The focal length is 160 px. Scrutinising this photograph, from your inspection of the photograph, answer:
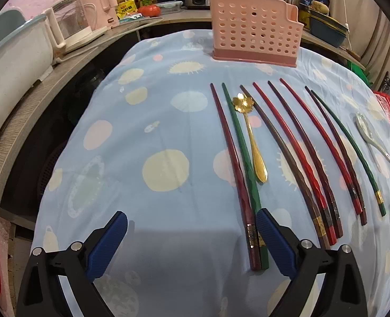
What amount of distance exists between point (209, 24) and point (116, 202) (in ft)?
2.293

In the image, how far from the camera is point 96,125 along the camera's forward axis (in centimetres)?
19.9

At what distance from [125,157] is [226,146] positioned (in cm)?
10.8

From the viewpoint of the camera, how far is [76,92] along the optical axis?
1.387ft

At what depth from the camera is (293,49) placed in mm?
234

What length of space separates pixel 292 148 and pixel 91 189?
0.225 metres

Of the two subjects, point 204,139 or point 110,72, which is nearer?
point 204,139

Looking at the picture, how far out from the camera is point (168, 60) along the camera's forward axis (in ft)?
0.935

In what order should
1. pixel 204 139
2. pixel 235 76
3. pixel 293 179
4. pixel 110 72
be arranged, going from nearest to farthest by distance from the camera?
pixel 293 179
pixel 204 139
pixel 235 76
pixel 110 72

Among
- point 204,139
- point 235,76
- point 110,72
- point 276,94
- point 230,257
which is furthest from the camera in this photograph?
point 110,72

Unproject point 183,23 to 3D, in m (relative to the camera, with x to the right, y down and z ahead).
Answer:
(-0.044, -0.549, 0.495)

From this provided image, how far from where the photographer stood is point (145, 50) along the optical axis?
0.313 m

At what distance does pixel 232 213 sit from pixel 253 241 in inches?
1.19

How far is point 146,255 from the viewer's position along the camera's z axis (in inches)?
4.41

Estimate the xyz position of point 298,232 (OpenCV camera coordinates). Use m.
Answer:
(0.094, 0.065, 0.114)

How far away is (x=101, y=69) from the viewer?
18.32 inches

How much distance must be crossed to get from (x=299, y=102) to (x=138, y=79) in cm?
26.9

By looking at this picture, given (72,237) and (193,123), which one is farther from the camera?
(193,123)

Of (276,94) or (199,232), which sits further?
(276,94)

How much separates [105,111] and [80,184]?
12.0cm

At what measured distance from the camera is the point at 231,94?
0.213 m

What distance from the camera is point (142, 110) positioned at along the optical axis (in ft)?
0.670

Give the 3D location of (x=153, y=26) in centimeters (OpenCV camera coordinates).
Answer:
(-17.5, -58.1, 52.3)
